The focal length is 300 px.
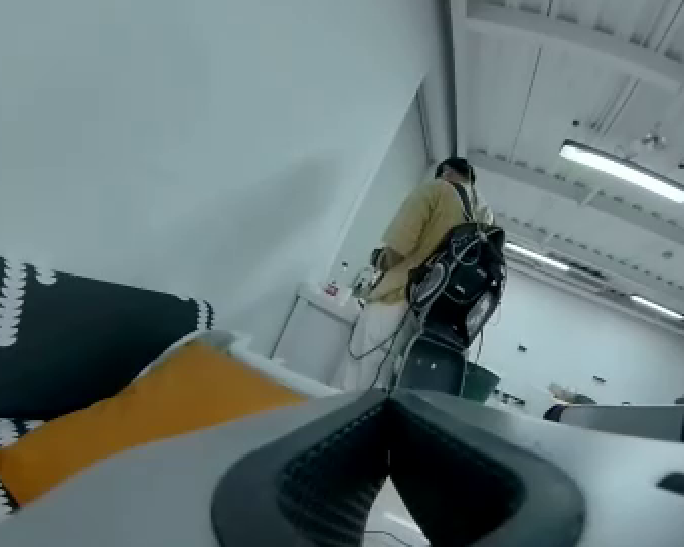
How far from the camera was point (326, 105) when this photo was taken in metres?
1.121

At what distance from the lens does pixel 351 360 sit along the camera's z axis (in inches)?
44.85

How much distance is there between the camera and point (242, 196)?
96.2 cm

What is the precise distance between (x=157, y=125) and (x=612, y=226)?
4.577 m

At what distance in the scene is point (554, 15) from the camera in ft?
4.006

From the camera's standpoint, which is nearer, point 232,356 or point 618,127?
point 232,356

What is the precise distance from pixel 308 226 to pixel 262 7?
2.894 feet

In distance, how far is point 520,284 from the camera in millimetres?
4933

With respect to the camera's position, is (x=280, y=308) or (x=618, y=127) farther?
(x=618, y=127)

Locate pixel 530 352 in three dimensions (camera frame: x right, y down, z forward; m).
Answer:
(3.293, 1.491, 4.712)

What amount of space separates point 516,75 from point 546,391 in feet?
16.774

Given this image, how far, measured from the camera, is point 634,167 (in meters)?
1.629

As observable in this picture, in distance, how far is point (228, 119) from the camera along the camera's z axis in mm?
786

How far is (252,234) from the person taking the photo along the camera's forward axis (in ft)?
3.514

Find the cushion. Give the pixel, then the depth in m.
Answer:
[137, 415], 0.429 m

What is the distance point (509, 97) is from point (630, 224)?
2.159 metres

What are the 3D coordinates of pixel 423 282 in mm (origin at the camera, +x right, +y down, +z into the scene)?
(274, 33, 999)

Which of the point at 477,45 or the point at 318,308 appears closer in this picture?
the point at 318,308
